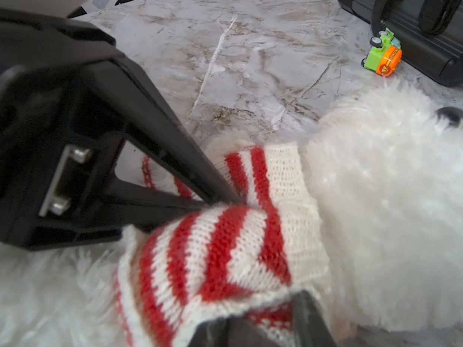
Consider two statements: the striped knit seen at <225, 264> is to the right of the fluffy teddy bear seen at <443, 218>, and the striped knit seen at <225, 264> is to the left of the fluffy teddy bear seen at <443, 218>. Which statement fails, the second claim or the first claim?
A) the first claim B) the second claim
A)
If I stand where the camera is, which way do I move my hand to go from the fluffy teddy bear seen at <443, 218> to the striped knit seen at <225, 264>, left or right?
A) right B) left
B)
